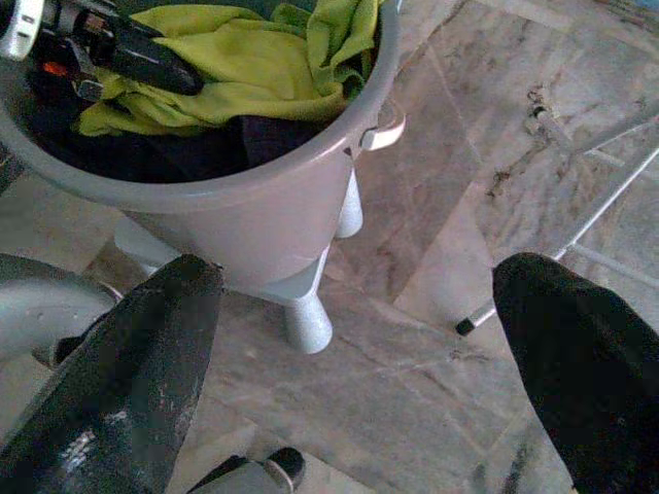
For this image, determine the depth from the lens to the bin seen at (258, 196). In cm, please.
27.8 centimetres.

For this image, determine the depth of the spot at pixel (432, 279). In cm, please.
85.8 centimetres.

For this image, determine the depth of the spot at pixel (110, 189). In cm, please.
26.1 centimetres.

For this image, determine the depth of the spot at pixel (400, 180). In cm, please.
95.1 centimetres.

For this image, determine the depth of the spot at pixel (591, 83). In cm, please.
106.2 centimetres.

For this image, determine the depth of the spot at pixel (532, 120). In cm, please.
101.5 centimetres.

